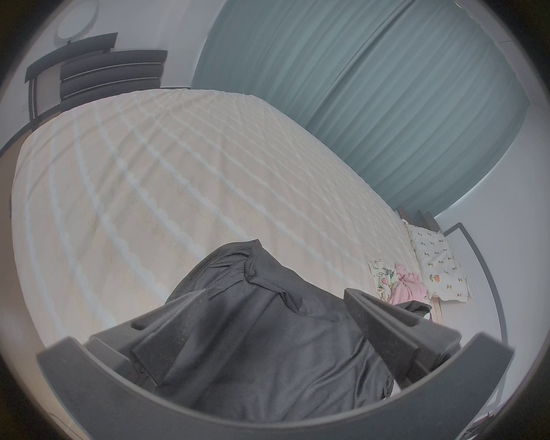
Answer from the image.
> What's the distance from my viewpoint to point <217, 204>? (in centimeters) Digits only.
26.9
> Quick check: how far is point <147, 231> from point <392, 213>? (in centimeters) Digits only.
135.3
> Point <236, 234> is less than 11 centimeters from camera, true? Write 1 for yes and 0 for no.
0
